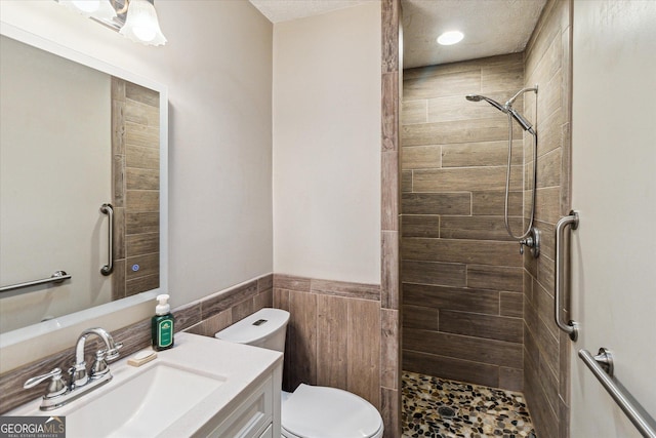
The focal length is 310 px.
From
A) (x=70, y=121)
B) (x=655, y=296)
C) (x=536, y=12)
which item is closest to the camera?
(x=655, y=296)

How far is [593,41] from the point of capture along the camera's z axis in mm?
1082

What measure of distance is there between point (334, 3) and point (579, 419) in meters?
2.23

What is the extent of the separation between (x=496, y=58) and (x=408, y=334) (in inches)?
88.5

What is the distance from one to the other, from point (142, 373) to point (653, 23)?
173 cm

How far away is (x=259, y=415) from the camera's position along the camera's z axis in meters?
1.01

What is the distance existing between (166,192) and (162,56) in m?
0.54

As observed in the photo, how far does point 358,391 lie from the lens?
1734mm

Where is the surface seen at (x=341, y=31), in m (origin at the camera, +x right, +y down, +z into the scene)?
(0.08, -1.07, 1.77)

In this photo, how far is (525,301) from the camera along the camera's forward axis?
2219mm

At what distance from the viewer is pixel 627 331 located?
0.86 meters

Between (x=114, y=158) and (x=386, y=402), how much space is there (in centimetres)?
170

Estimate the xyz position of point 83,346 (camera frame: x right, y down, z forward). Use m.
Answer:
(-0.71, 0.37, 0.90)

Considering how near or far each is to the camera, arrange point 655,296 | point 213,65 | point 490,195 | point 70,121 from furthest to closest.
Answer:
1. point 490,195
2. point 213,65
3. point 70,121
4. point 655,296

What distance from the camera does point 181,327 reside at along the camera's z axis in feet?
4.36

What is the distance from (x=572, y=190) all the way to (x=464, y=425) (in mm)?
1614

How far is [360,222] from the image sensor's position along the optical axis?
174 cm

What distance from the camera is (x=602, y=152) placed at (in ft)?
3.36

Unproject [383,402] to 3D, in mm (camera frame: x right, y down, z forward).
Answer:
(301, 987, 1672)

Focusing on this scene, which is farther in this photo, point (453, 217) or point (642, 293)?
point (453, 217)

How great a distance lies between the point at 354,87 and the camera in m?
1.74

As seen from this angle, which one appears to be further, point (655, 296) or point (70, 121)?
point (70, 121)

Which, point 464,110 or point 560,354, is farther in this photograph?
point 464,110
